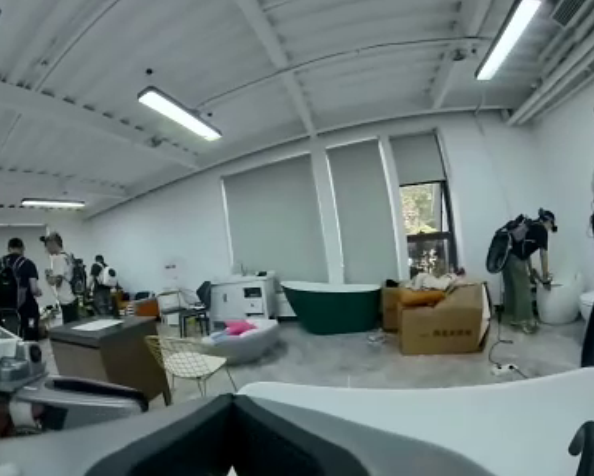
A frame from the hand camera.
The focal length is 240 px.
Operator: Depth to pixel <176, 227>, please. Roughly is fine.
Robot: 4.0 m
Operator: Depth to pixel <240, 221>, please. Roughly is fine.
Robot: 3.8 m
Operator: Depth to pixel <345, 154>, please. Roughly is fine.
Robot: 3.6 m
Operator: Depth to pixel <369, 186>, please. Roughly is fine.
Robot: 3.5 m
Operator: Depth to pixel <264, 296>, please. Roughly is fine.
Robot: 3.2 m
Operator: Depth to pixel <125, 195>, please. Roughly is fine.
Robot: 4.0 m
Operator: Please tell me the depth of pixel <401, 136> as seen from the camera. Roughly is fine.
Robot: 3.4 m
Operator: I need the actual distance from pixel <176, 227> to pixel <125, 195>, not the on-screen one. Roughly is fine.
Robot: 1.4 m
